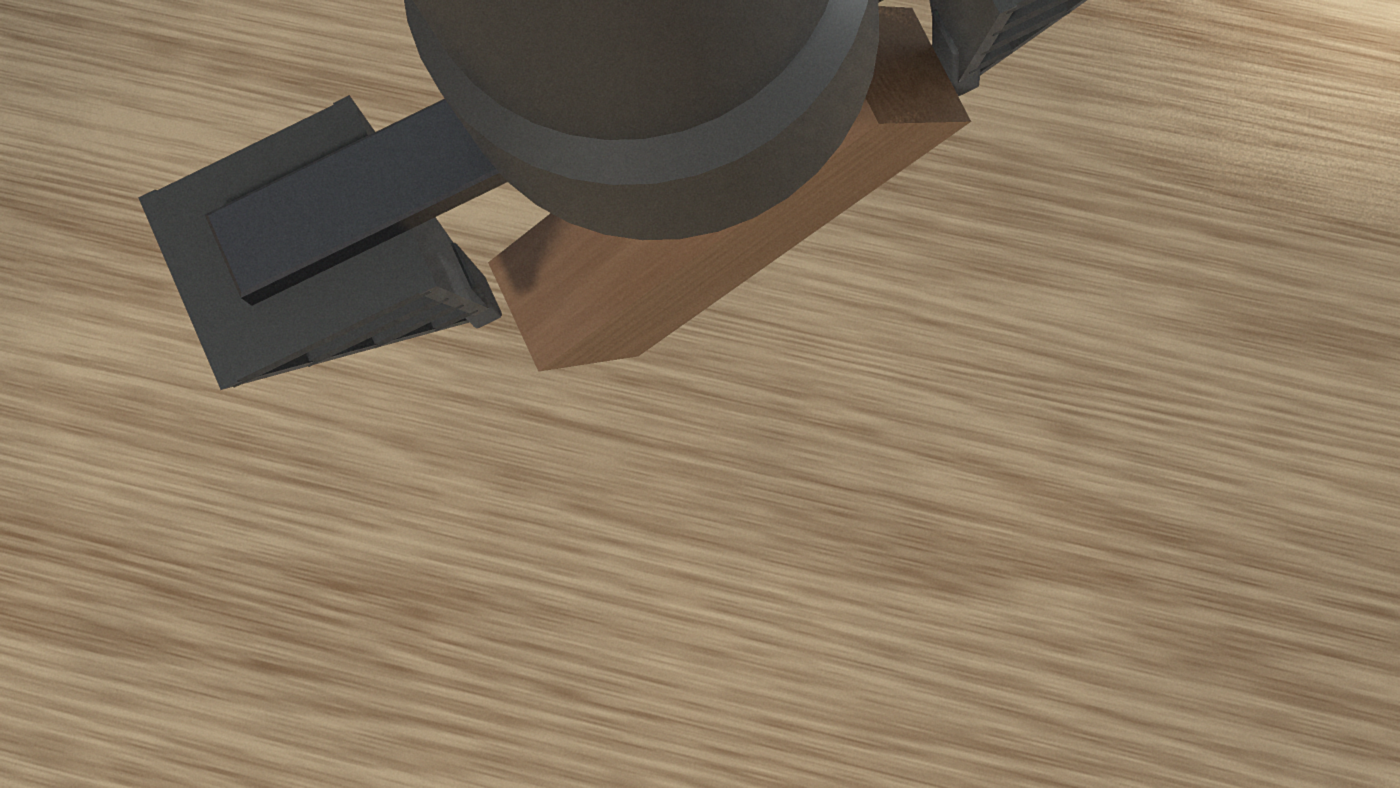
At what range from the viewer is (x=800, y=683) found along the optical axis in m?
0.601

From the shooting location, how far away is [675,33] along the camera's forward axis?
0.731ft

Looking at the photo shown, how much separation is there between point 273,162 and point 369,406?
0.351m

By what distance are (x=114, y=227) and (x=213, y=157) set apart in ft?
0.128

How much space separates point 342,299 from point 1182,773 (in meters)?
0.354

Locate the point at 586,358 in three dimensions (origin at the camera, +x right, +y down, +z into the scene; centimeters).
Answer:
(-2.0, -0.6, 38.8)

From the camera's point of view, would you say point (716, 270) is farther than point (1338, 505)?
No

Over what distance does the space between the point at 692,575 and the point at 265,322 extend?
1.083 ft

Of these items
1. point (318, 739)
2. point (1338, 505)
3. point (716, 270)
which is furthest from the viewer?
point (1338, 505)

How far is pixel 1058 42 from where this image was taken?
2.393 ft

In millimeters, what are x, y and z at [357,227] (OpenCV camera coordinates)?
(-45, -22, 295)

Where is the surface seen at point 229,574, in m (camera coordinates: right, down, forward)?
(-0.131, 0.050, 0.621)

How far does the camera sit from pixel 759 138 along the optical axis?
0.259 metres

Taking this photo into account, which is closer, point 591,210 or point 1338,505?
point 591,210

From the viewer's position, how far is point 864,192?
1.207 ft

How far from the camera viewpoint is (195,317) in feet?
0.989

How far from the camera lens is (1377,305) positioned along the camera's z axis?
0.670 meters

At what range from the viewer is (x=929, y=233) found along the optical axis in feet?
2.250

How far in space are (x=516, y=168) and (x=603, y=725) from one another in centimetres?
34.5

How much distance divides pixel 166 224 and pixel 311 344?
2.7 centimetres

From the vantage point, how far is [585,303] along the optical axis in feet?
1.227

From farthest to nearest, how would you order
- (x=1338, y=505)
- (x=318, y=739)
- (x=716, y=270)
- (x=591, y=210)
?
(x=1338, y=505)
(x=318, y=739)
(x=716, y=270)
(x=591, y=210)
